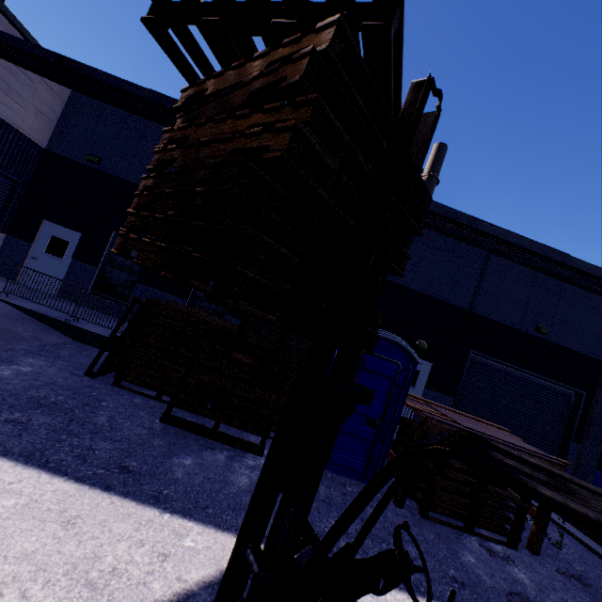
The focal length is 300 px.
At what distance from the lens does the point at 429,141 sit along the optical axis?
2492mm

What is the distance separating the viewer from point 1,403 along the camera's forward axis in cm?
429

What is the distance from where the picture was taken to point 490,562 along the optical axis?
4.83 metres

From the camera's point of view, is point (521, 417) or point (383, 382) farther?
point (521, 417)

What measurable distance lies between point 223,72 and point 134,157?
37.3 feet

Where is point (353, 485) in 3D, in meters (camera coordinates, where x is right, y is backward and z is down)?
(0.99, -5.73, 3.52)

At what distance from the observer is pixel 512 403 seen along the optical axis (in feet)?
40.1

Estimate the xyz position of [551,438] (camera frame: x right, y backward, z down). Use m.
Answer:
(10.21, -12.27, 5.62)

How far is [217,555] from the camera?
3.11 metres

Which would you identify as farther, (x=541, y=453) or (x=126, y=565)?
(x=541, y=453)

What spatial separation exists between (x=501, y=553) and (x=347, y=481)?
2817mm

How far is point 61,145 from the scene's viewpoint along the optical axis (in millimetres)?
11375

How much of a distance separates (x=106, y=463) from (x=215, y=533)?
5.58ft

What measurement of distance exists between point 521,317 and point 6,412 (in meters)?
15.3

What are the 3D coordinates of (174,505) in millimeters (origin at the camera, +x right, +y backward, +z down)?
(-1502, -3574, 2429)

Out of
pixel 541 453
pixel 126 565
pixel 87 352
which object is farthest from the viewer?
pixel 87 352

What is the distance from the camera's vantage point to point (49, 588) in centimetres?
228

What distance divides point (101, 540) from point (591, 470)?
16.7 meters

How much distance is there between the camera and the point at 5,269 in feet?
36.1

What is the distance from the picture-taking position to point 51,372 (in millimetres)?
5832

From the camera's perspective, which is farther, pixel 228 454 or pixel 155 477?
pixel 228 454

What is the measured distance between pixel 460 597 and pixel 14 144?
1617 cm

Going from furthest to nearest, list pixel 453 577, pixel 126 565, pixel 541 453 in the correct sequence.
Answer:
pixel 541 453
pixel 453 577
pixel 126 565
